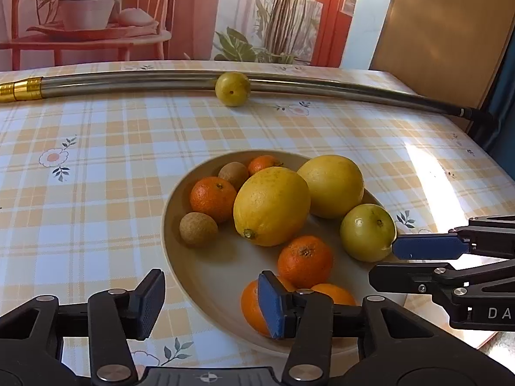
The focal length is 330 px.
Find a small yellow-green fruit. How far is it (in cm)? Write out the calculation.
Location: (231, 89)
Edges: (214, 89), (250, 89)
Size in pixels = 250 − 214 = 36 px
True size ≈ 4.5 cm
Distance from the camera = focal length × true size ÷ size in pixels = 330 × 4.5 ÷ 36 = 41.2 cm
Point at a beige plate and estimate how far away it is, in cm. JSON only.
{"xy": [180, 254], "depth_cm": 21.9}
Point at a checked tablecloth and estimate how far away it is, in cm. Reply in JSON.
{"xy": [19, 210], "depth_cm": 24.9}
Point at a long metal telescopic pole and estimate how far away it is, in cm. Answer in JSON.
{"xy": [136, 83], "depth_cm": 40.5}
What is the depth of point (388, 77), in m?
0.65
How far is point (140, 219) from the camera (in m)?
0.26
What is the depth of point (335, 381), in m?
0.06
